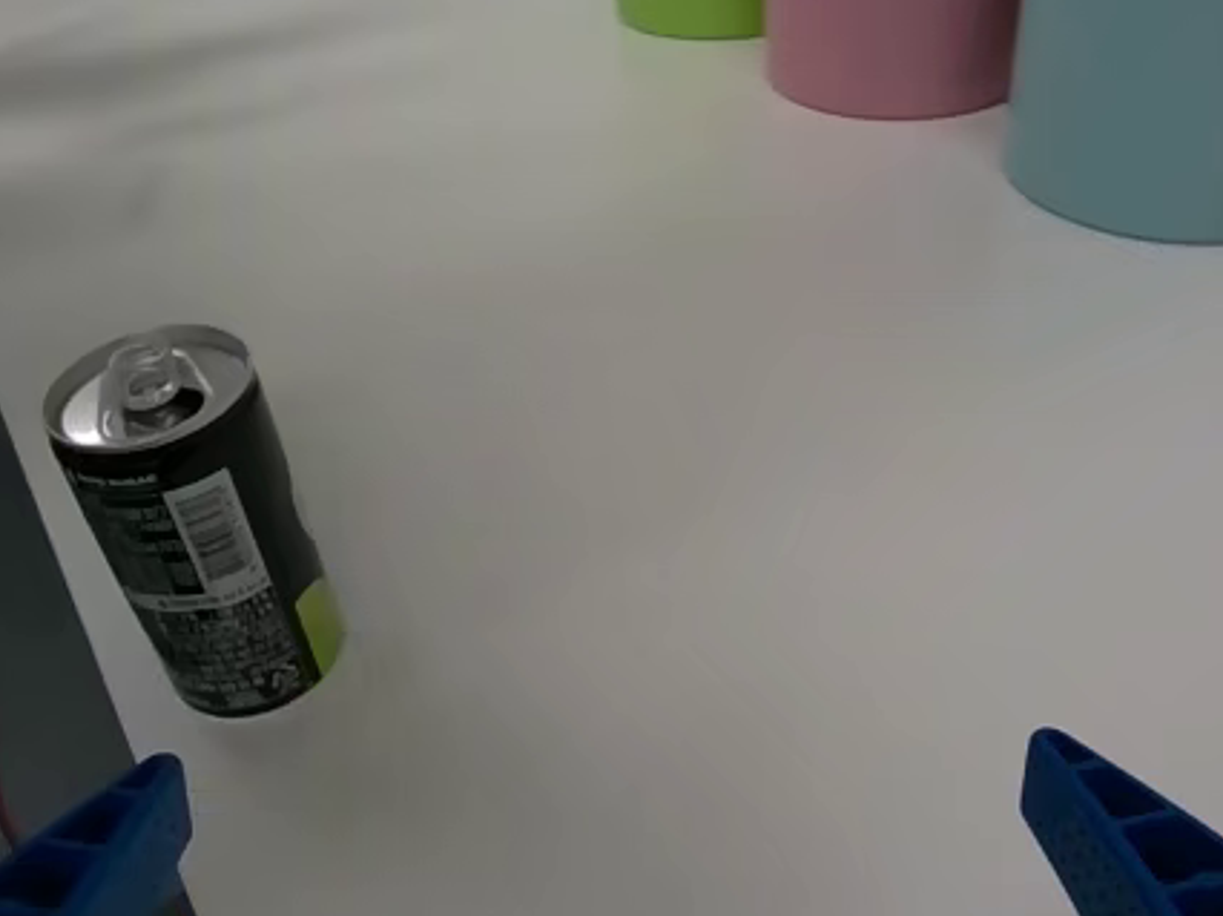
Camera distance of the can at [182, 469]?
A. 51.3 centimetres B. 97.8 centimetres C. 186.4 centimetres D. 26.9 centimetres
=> D. 26.9 centimetres
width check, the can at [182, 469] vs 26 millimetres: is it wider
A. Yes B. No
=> A. Yes
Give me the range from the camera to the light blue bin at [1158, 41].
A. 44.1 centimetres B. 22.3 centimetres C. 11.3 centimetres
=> A. 44.1 centimetres
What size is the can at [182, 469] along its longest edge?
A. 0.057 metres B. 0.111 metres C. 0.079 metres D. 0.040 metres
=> B. 0.111 metres
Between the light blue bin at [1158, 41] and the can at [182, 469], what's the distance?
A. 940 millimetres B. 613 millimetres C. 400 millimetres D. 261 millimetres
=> C. 400 millimetres
